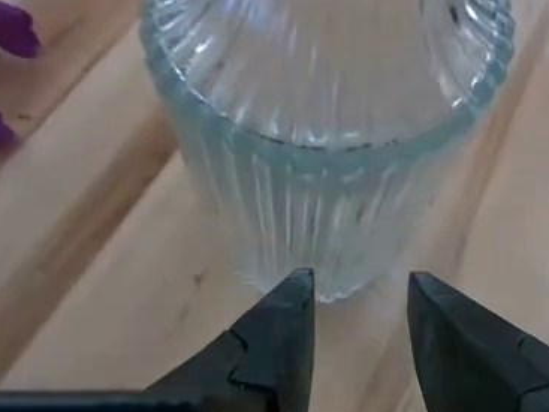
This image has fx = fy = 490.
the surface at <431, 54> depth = 8.5 cm
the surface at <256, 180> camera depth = 9.4 cm
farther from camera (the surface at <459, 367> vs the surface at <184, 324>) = The surface at <184, 324>
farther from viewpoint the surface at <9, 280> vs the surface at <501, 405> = The surface at <9, 280>
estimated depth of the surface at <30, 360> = 15.1 cm
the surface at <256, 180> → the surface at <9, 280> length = 10.9 cm
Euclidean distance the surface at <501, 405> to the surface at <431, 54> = 5.9 cm
